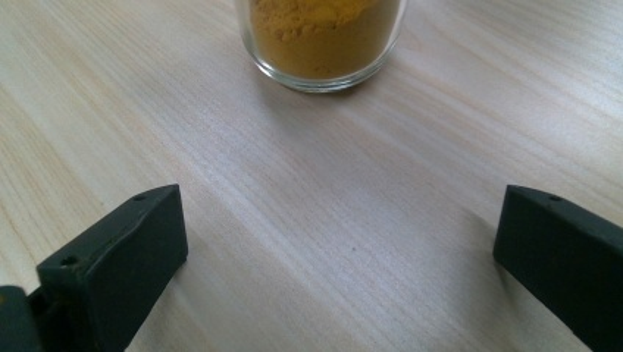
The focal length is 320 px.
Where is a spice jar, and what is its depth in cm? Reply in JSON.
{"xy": [319, 41], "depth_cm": 7.5}
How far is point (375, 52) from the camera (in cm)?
8.3
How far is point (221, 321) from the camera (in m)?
0.069
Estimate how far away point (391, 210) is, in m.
0.082
